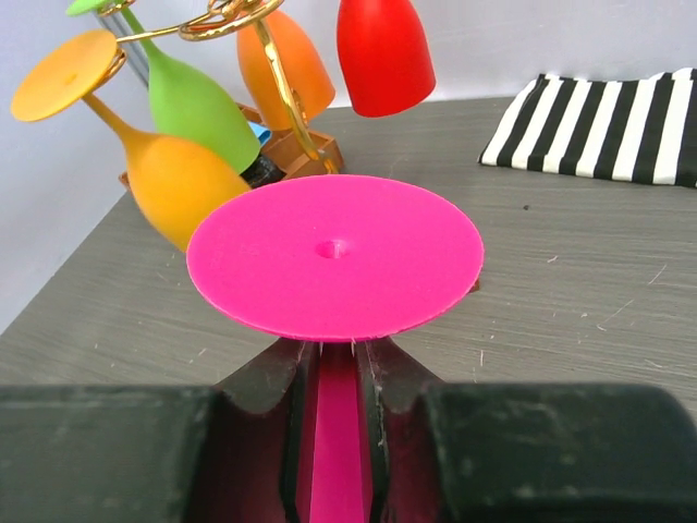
[request] Along the viewing direction, how far away is point (420, 240) (inches)?
[reply] ~4.4 in
[request] Find the depth of point (340, 49). I need it in inches.
[reply] ~14.6 in
[request] Give me the range from the camera to point (72, 180). I need it in inches.
[reply] ~31.3 in
[request] What's the spatial distance between point (420, 240) and point (340, 49) (inches)?
[reply] ~12.5 in
[request] In terms of distance to the camera, which is greater: point (500, 148) or point (363, 67)?
[reply] Point (500, 148)
[request] How far into the scene is point (515, 28), counting from the camera (inches)?
[reply] ~23.5 in
